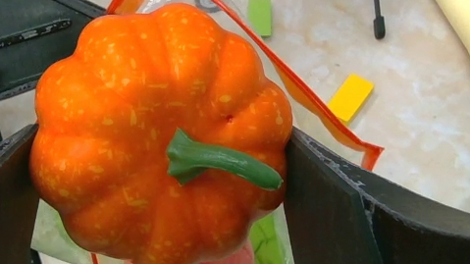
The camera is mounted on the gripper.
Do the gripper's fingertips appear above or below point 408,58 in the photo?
below

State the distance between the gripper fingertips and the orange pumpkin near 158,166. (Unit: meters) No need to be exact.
approximately 0.04 meters

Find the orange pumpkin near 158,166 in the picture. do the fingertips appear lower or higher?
higher

